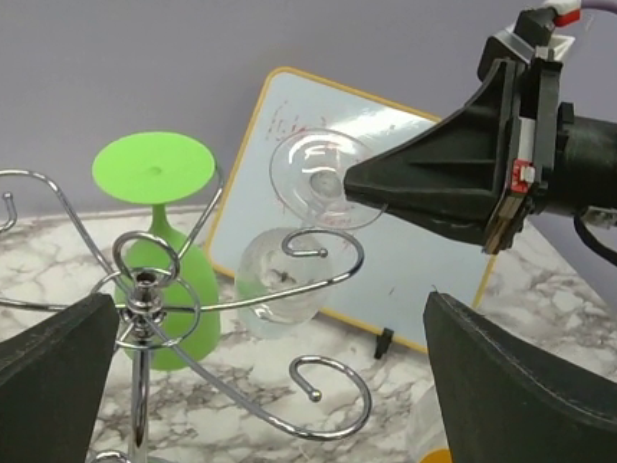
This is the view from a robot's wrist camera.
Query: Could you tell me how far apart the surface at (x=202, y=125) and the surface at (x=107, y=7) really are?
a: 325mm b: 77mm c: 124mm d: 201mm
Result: d
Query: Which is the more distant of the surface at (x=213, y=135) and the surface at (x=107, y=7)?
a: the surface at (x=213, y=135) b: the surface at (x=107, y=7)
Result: a
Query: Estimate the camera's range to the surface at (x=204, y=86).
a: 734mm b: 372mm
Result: a
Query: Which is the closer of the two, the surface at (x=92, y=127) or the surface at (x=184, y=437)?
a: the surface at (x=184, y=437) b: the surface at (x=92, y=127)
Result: a
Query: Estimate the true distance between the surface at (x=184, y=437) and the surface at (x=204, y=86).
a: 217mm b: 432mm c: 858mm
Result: b
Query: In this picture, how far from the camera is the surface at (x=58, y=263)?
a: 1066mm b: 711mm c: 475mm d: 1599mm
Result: b
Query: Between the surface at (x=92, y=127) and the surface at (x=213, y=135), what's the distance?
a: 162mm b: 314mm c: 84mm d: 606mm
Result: a
